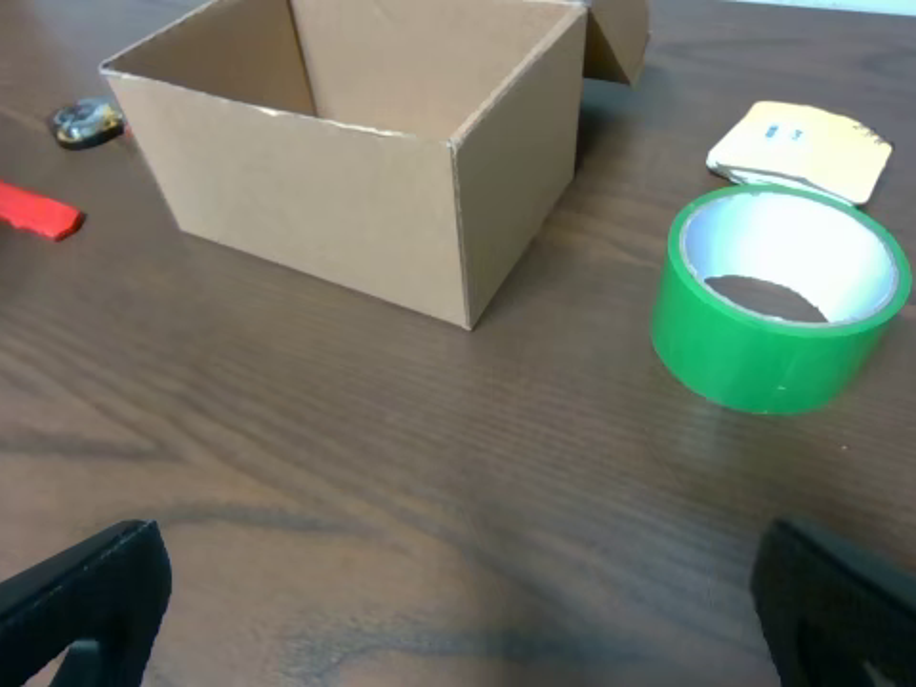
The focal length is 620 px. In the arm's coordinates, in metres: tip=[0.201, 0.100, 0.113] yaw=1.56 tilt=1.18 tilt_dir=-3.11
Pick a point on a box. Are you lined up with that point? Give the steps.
Box: pixel (273, 134)
Spot straight below the gripper: below the picture
Offset right in the picture ~ -0.077 m
Offset up in the picture ~ 0.188 m
Picture right, in the arm's axes = (cos(yaw), sin(yaw)) = (cos(1.56), sin(1.56)) = (0.011, 1.000)
Picture up, in the arm's axes = (-sin(yaw), cos(yaw)) = (-1.000, 0.011)
Move = offset right * picture right + offset up * picture up = -0.077 * (0.011, 1.000) + 0.188 * (-1.000, 0.011) = (-0.189, -0.075) m
New position = tip + move = (0.201, 0.100) + (-0.189, -0.075) = (0.012, 0.025) m
Length of the move = sqrt((-0.189)**2 + (-0.075)**2) = 0.203 m
Lined up (within 0.02 m)? 0.203 >= 0.02, so no
